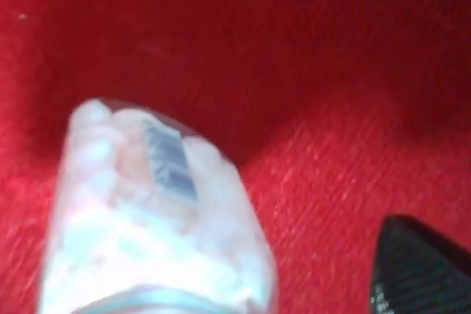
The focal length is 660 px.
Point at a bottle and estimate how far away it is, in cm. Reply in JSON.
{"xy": [158, 266], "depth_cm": 9.5}
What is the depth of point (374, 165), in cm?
16.3
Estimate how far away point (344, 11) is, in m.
0.150
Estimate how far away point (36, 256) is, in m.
0.168
